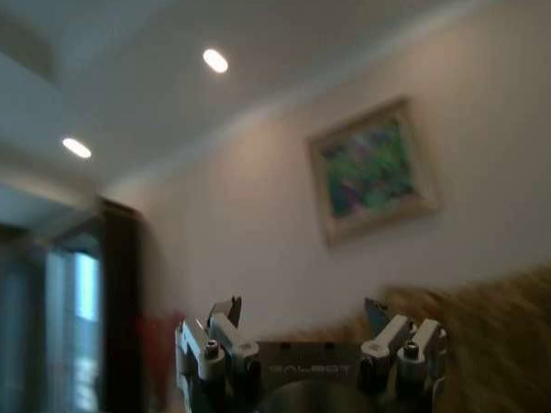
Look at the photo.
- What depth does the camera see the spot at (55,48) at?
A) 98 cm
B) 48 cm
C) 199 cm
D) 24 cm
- C
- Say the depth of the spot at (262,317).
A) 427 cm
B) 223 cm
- B
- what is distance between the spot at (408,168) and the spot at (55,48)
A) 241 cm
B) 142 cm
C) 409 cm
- A
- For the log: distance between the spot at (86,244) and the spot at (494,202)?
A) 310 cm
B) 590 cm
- A
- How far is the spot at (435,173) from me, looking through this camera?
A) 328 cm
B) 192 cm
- B
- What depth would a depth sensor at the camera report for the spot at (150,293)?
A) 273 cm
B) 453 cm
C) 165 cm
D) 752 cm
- A
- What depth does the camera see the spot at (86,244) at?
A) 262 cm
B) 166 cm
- A
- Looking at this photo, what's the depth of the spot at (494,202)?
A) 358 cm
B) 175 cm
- B
